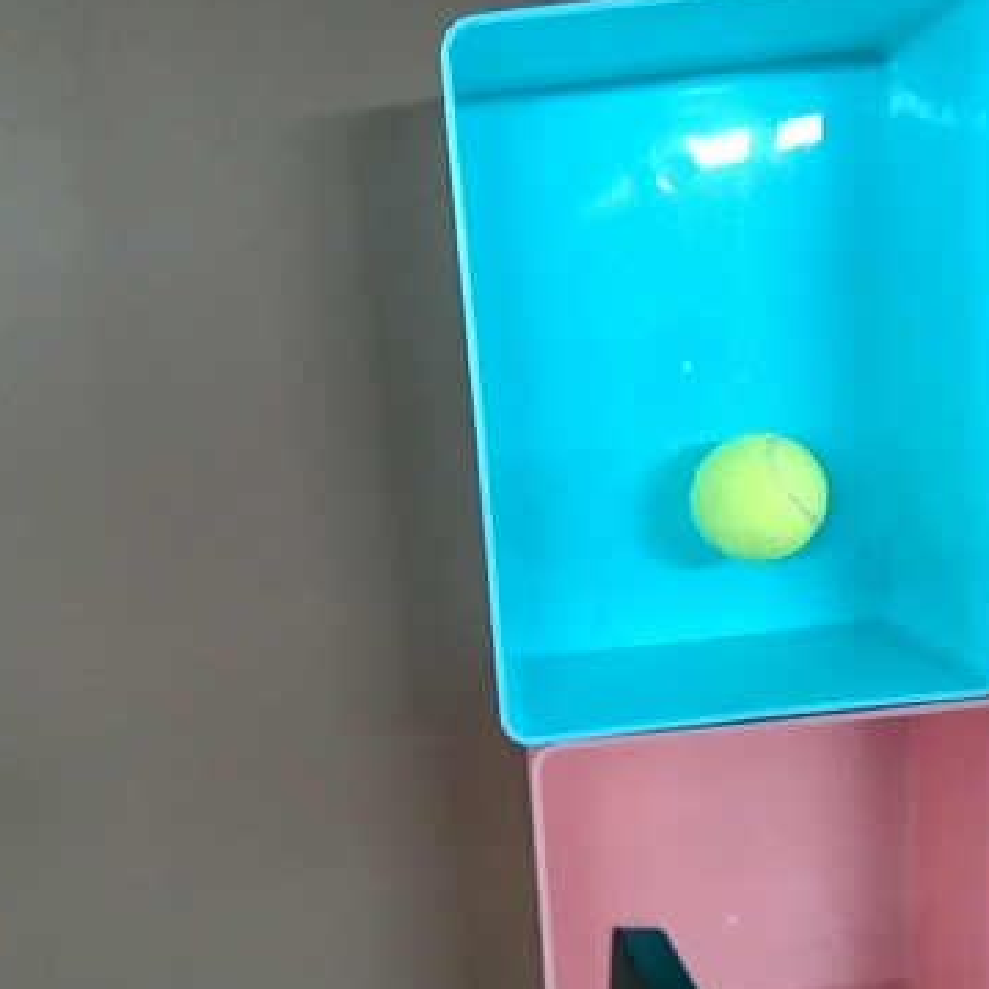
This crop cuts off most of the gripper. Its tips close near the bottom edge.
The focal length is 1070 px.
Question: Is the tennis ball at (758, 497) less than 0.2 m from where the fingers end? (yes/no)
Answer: No

